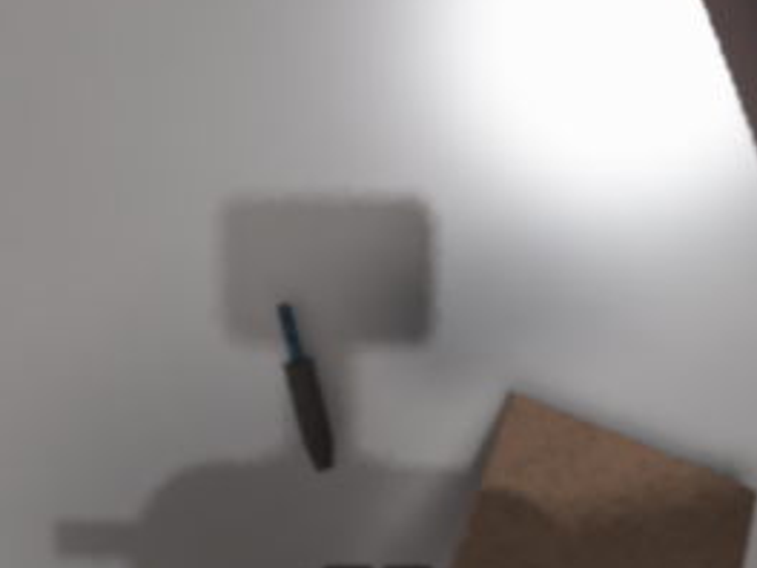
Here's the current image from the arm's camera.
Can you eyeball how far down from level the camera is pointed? 79°
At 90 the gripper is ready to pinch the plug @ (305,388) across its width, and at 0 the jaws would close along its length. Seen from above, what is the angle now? 76°
